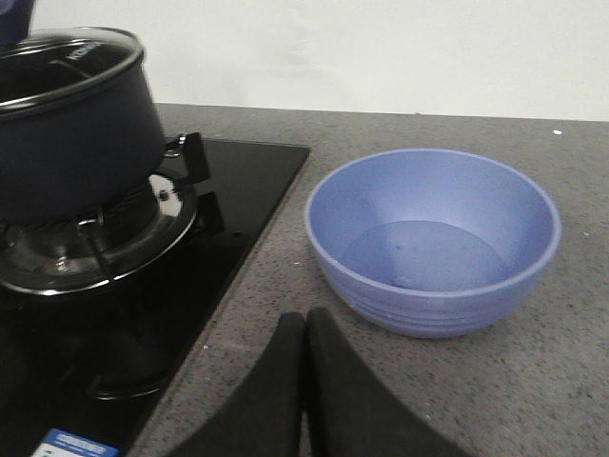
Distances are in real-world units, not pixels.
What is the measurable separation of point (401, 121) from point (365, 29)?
0.361 feet

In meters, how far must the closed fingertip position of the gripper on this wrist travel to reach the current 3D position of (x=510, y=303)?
0.167

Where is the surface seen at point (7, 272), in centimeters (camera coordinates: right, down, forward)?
(-23.2, 4.2, 36.2)

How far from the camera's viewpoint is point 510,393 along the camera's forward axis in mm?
263

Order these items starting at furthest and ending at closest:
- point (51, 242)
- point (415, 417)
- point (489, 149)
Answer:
point (489, 149) > point (51, 242) > point (415, 417)

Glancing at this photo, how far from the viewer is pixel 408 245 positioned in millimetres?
353

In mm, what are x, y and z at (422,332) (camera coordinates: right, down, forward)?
(63, 63, 258)

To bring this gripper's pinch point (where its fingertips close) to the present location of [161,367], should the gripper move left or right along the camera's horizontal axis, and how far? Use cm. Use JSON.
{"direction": "left", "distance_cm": 9.2}

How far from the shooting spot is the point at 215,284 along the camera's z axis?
34.8cm

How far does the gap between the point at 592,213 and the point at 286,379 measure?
38.5 centimetres

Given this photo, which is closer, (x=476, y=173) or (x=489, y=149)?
(x=476, y=173)

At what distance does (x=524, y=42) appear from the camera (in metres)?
0.496

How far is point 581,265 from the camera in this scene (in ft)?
1.110

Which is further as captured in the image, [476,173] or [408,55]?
[408,55]

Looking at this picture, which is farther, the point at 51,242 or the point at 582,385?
the point at 51,242

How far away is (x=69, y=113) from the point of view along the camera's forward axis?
282mm

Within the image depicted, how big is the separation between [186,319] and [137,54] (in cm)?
18.8

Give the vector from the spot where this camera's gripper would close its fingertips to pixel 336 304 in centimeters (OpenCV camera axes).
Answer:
(1.9, 2.9, 21.2)

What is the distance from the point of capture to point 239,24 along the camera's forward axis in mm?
558

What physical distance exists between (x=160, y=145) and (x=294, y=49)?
0.873ft

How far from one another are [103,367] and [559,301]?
0.301 meters

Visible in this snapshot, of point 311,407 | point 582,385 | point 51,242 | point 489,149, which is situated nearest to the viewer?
point 311,407

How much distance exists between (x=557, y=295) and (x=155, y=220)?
31.2 cm

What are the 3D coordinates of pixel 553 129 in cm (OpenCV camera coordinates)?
(26.1, -9.5, 50.0)

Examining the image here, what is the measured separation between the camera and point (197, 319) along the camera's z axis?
0.321 meters

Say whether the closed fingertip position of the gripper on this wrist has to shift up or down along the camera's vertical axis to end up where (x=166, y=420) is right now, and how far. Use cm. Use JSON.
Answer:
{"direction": "down", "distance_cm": 8.5}

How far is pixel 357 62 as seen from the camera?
553 millimetres
